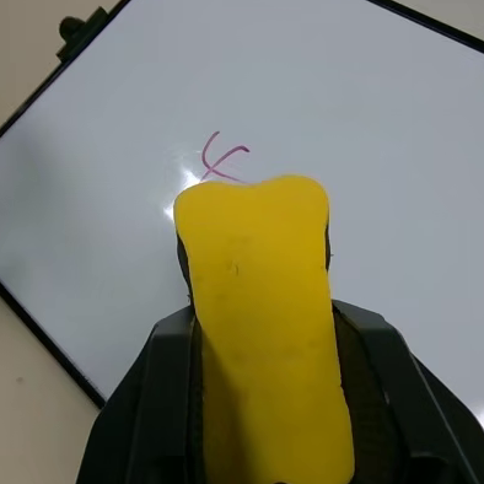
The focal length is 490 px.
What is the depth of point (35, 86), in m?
0.233
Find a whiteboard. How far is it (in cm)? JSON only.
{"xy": [367, 113], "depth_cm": 18.8}
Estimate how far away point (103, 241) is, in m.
0.197
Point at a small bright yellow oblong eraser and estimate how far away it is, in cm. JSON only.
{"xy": [253, 238], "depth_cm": 9.9}
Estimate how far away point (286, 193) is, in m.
0.104
